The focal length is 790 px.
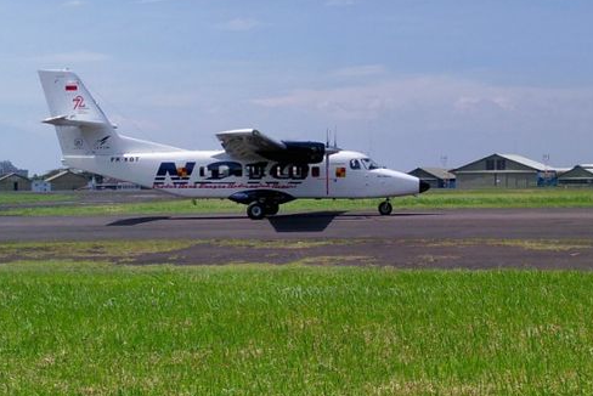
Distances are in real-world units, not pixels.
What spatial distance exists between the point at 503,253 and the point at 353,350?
11.8m

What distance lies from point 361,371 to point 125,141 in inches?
1201

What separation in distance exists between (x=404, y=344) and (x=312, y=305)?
2.70 m

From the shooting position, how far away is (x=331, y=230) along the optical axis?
27466mm

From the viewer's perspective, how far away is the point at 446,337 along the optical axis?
8.51 metres

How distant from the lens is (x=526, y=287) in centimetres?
1216

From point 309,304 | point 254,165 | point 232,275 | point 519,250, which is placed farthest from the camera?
point 254,165

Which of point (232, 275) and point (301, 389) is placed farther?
point (232, 275)

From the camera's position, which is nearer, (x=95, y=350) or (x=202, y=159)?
(x=95, y=350)

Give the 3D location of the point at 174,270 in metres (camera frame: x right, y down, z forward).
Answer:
(-2.60, 1.54, 16.79)

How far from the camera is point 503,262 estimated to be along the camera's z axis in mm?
16877

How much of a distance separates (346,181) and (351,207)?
830 centimetres

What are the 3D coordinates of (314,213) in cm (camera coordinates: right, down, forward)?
(82, 72, 3745)

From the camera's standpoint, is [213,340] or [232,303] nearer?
[213,340]

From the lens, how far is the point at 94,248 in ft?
75.4

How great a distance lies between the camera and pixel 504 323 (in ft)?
30.2

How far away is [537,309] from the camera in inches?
399

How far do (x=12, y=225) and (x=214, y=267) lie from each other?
61.2 ft

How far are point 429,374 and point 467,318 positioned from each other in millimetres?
2685

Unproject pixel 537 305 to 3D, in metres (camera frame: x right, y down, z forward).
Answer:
(3.11, 1.39, 10.42)

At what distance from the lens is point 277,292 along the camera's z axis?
12.1 metres

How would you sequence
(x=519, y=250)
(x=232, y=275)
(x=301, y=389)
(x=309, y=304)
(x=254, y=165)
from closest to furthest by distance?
1. (x=301, y=389)
2. (x=309, y=304)
3. (x=232, y=275)
4. (x=519, y=250)
5. (x=254, y=165)

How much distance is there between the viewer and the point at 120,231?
1127 inches
